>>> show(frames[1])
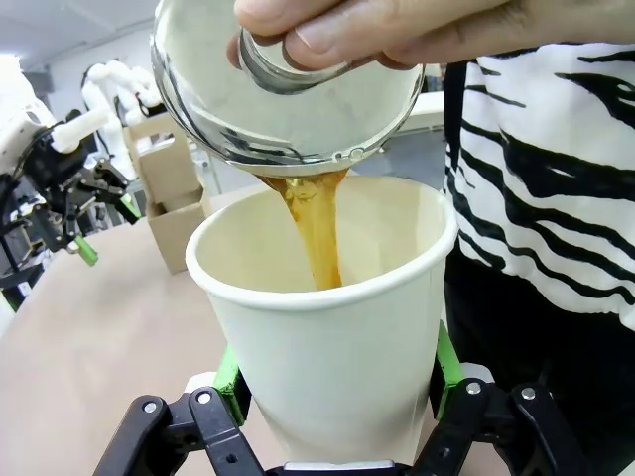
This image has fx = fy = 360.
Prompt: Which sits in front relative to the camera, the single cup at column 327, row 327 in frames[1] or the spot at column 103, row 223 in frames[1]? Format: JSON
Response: {"estimate": "single cup at column 327, row 327 in frames[1]"}

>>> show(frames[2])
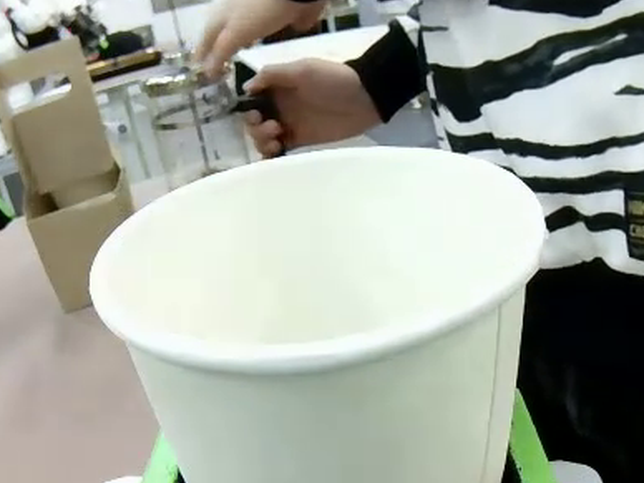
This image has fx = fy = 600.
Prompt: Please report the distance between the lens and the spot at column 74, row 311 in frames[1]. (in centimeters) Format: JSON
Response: {"estimate_cm": 46}

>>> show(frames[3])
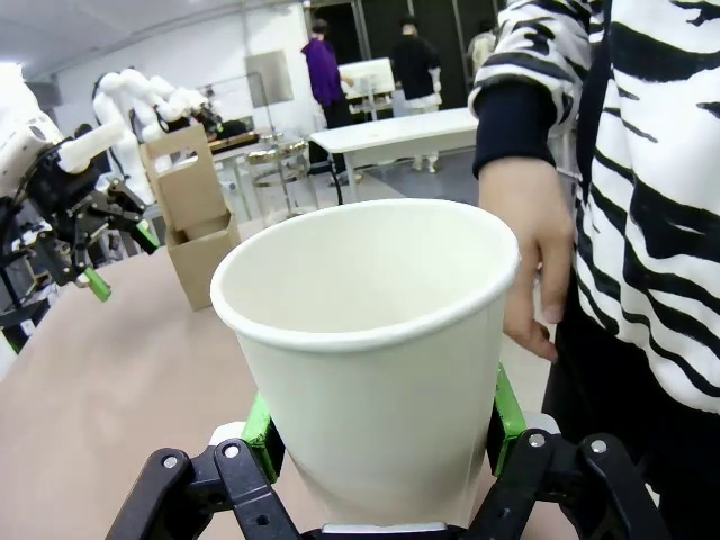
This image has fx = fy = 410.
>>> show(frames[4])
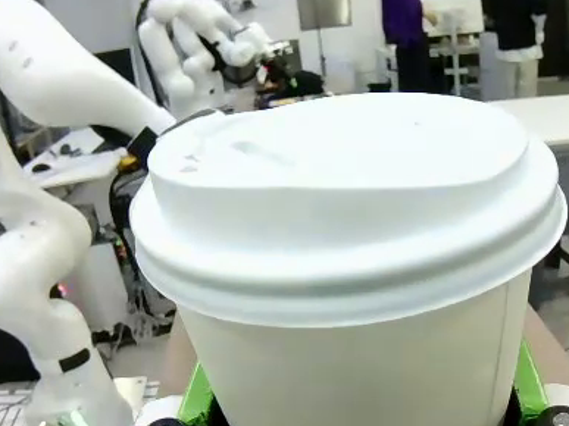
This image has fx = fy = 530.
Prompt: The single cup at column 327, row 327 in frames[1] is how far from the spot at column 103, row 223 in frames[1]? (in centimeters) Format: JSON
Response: {"estimate_cm": 228}

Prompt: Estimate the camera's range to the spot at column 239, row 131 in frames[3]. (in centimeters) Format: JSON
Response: {"estimate_cm": 212}

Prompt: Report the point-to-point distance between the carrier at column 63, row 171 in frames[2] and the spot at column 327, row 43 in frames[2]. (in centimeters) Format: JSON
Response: {"estimate_cm": 137}

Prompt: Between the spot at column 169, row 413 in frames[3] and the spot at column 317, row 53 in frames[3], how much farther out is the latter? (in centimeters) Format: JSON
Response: {"estimate_cm": 330}

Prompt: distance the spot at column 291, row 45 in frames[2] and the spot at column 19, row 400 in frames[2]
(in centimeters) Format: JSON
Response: {"estimate_cm": 165}

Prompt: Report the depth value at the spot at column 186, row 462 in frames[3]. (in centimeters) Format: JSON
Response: {"estimate_cm": 9}

